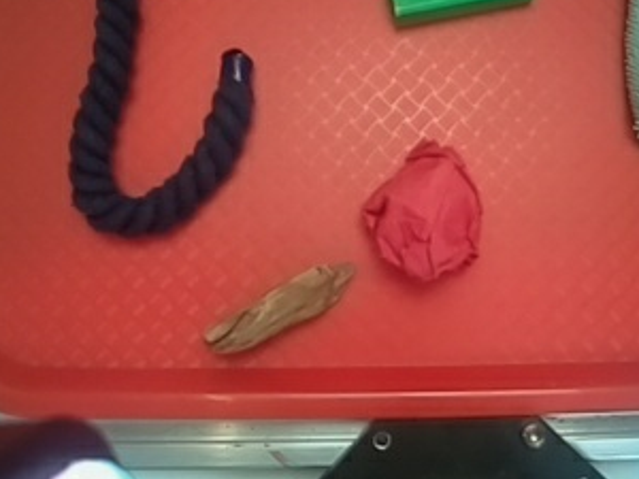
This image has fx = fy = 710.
Is it wrong to say the crumpled red paper ball isn't to the right of the wood chip near 277,309?
a: yes b: no
Answer: a
If the photo were rotated 90 degrees counterclockwise, would the wood chip near 277,309 appear below or above the crumpled red paper ball?
a: above b: below
Answer: b
In a coordinate system for this image where y increases upward, would the crumpled red paper ball get a higher y value than the wood chip near 277,309?
a: no b: yes
Answer: b
